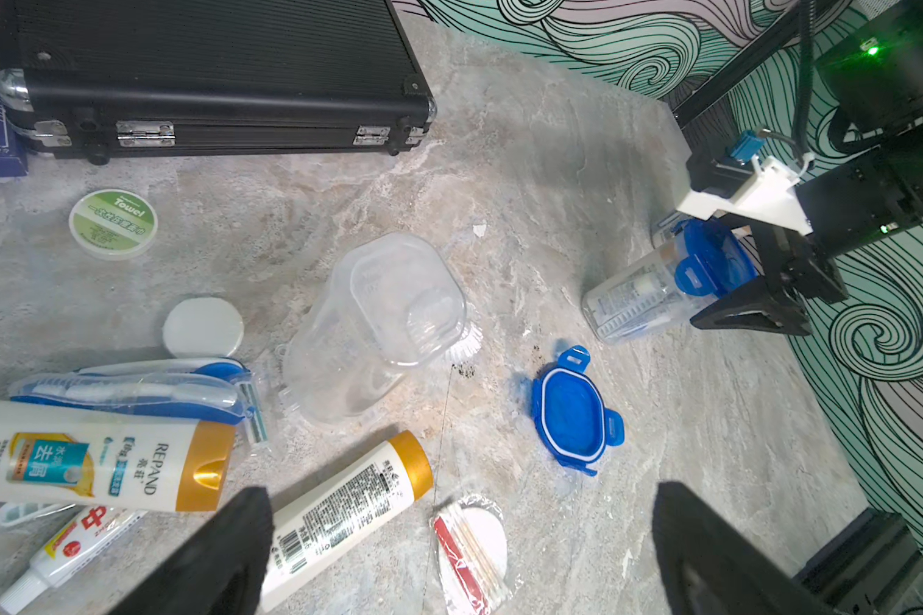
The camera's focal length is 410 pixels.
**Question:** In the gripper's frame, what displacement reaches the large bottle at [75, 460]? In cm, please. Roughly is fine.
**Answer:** 19 cm left, 8 cm down, 7 cm forward

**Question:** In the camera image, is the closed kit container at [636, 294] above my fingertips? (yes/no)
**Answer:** yes

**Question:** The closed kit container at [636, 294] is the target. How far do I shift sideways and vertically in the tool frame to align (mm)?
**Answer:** 174 mm right, 119 mm down

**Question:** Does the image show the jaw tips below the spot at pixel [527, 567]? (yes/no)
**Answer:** no

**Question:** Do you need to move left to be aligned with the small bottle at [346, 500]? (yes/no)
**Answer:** yes

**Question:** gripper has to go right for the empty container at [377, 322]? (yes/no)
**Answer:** no

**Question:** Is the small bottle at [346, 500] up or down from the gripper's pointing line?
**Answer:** down

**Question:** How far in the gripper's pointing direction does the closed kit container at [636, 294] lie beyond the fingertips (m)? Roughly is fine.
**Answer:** roughly 0.29 m

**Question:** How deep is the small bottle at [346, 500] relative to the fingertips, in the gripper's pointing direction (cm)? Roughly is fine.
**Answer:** roughly 11 cm

